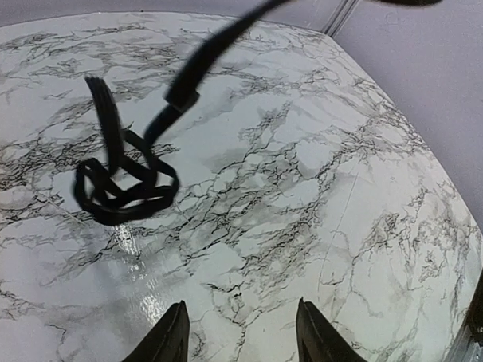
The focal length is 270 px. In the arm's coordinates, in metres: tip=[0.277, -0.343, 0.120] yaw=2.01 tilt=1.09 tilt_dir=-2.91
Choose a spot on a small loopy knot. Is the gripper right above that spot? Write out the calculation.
Small loopy knot: pixel (124, 188)
Going straight down, the gripper lands at: (188, 328)
Gap right in the image ~ -0.066 m
Gap up in the image ~ 0.108 m
Image right, in the arm's axes = (cos(yaw), sin(yaw)) = (cos(2.01), sin(2.01)) = (-0.425, 0.905)
Image up, in the arm's axes = (-sin(yaw), cos(yaw)) = (-0.905, -0.425)
Move = gap right * image right + gap up * image up = -0.066 * (-0.425, 0.905) + 0.108 * (-0.905, -0.425) = (-0.070, -0.106) m
New position = tip + move = (0.277, -0.343) + (-0.070, -0.106) = (0.207, -0.449) m
Distance to move = sqrt((-0.070)**2 + (-0.106)**2) = 0.127 m
Lined up (within 0.02 m)? 0.127 >= 0.02, so no
